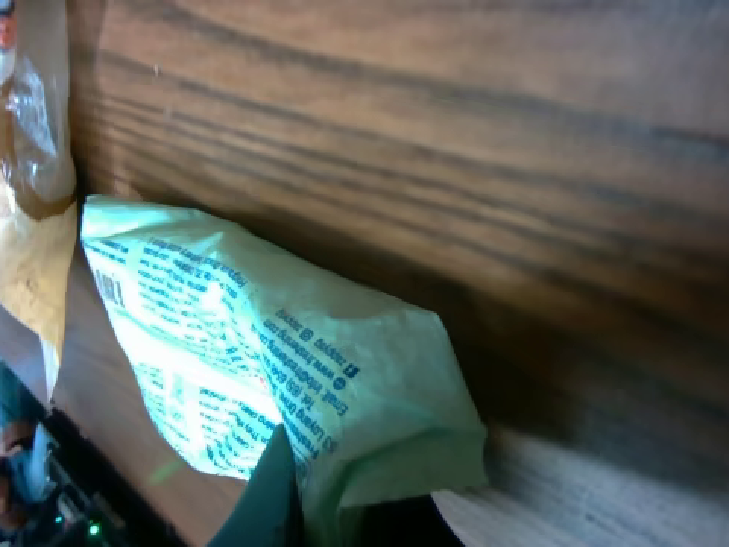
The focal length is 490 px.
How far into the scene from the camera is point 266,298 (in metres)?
0.087

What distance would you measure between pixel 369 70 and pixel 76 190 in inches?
5.34

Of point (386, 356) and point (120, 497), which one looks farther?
point (120, 497)

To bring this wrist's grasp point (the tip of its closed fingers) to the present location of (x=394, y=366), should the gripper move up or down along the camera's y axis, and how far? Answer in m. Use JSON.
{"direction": "up", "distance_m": 0.020}

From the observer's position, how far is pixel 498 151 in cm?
6.5

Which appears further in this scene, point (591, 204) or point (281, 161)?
point (281, 161)

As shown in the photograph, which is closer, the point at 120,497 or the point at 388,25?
the point at 388,25

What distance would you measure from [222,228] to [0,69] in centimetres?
5.9

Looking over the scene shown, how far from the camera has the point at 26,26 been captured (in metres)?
0.102

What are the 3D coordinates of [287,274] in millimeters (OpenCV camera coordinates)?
(-14, 0, 92)

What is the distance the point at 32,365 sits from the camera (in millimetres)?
453

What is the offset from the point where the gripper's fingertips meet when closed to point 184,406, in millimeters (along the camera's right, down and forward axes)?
(-42, -1, 26)

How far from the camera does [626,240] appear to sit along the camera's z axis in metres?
0.061

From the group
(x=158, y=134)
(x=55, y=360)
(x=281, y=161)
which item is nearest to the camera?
(x=281, y=161)

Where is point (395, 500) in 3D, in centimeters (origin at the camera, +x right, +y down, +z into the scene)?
(0.4, 3.0, 6.6)

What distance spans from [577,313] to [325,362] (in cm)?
3.8

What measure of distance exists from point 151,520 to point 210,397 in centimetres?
34.8

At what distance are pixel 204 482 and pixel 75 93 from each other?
0.627 feet

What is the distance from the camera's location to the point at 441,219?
7.6 centimetres

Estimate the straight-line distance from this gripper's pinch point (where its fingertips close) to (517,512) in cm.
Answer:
3.5

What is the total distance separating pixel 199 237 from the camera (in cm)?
10.5

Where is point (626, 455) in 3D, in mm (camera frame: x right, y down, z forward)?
(40, 28, 75)

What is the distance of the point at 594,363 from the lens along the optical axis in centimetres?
7.1

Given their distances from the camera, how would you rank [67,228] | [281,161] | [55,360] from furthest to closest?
[55,360], [67,228], [281,161]

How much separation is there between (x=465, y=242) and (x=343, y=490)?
4.0 centimetres

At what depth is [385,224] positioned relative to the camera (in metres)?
0.084

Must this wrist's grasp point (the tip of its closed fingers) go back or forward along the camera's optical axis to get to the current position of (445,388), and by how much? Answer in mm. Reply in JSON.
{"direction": "back", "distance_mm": 18}
